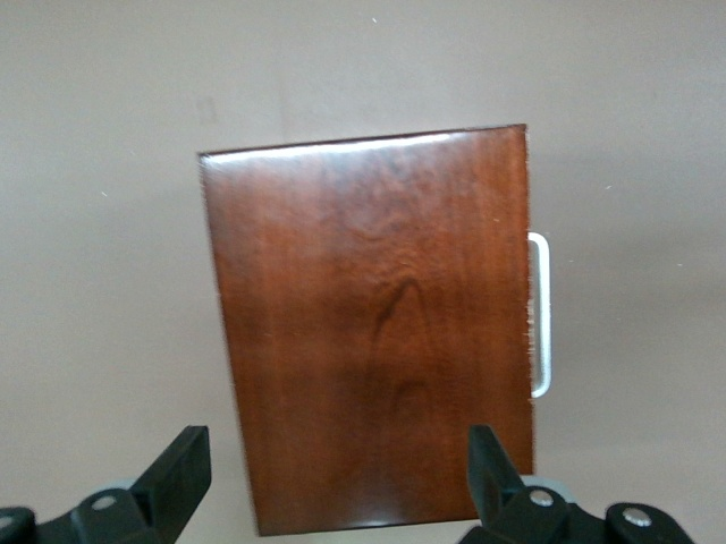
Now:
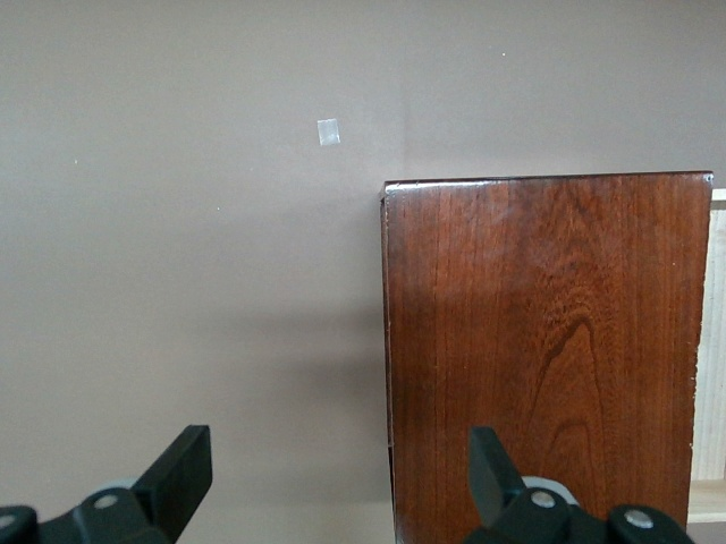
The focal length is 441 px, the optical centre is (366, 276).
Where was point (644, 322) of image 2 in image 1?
[473, 280]
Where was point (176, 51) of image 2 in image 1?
[44, 35]
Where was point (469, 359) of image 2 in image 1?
[300, 326]
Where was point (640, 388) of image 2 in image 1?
[475, 346]
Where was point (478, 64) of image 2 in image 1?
[349, 32]
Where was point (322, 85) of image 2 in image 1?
[195, 63]
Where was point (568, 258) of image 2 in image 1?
[389, 220]
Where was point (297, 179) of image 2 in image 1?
[180, 160]
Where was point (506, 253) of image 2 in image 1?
[325, 218]
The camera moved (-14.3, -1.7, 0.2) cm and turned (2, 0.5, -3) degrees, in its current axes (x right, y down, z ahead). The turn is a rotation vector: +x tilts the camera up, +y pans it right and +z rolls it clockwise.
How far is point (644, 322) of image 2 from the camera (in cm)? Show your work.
Match in image 1: (473, 280)
Lens distortion: small
Corrected for the turn = (473, 280) rotated by (-2, -0.5, 3) degrees = (468, 301)
Shift in x = 468 - 644 = -176 px
Pixels from centre = 468 - 366 = 102 px
Depth = (focal length × move right - pixels from centre × move ahead) / shift = (441 × (-14.3) - 102 × 0.2) / (-176) = (-6306.3 - 20.4) / (-176) = -6326.7 / (-176) = 35.9 cm
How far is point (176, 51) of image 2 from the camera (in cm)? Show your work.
Match in image 1: (44, 35)
Lens distortion: small
Corrected for the turn = (44, 35) rotated by (-2, -0.5, 3) degrees = (57, 37)
Shift in x = 57 - 176 = -119 px
Pixels from centre = 57 - 366 = -309 px
Depth = (focal length × move right - pixels from centre × move ahead) / shift = (441 × (-14.3) - (-309) × 0.2) / (-119) = (-6306.3 - (-61.8)) / (-119) = -6244.5 / (-119) = 52.5 cm
